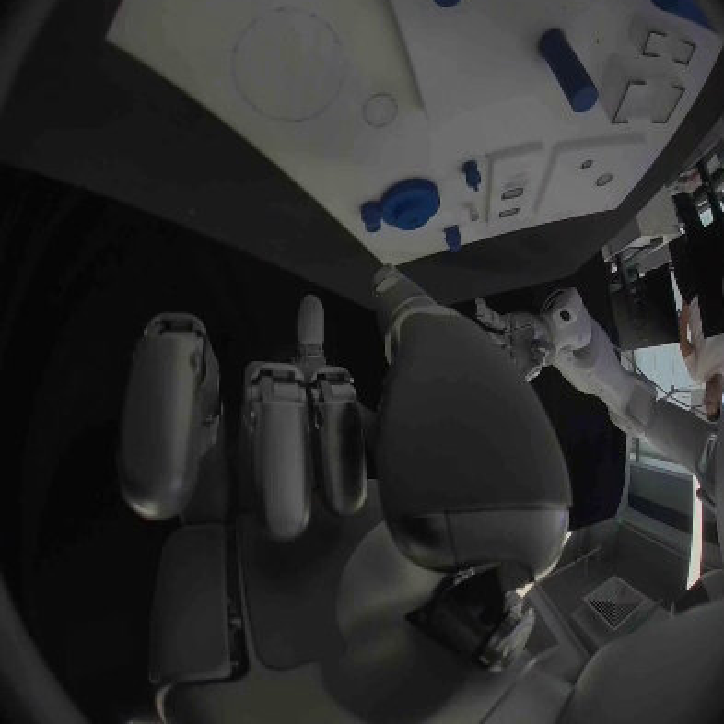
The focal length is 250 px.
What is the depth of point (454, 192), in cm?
22.5
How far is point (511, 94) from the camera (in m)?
0.109
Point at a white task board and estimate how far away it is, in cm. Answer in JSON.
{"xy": [369, 63], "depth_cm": 10.7}
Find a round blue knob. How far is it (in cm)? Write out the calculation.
Location: (409, 203)
Edges: (410, 179), (410, 229)
Span in pixels = 229 - 179 = 50 px
Real span ≈ 4.5 cm
Depth = focal length * real span / span in pixels = 250 * 4.5 / 50 = 22.5 cm
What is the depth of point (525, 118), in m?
0.137
